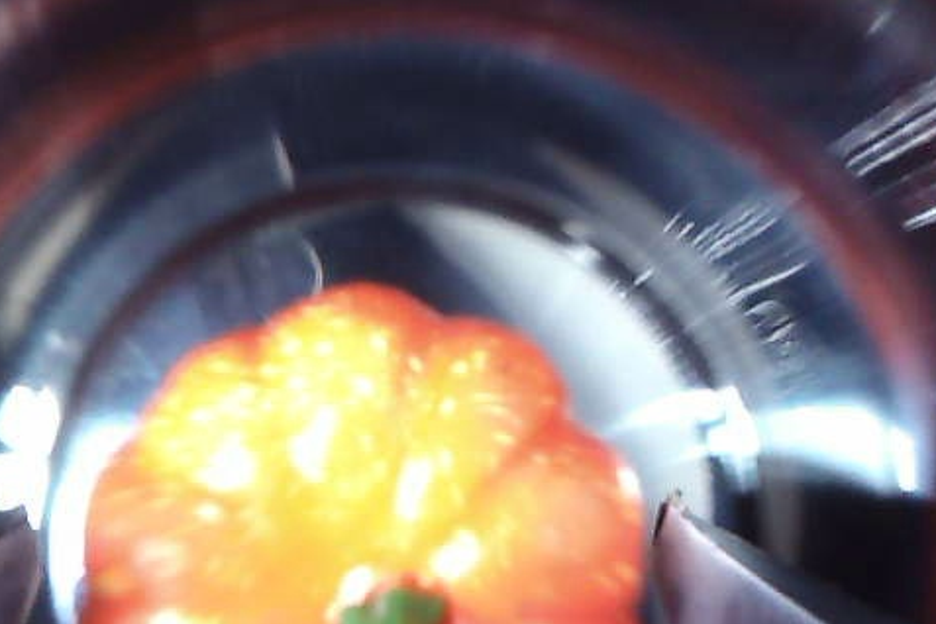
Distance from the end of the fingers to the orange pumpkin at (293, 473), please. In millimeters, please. 30 mm.
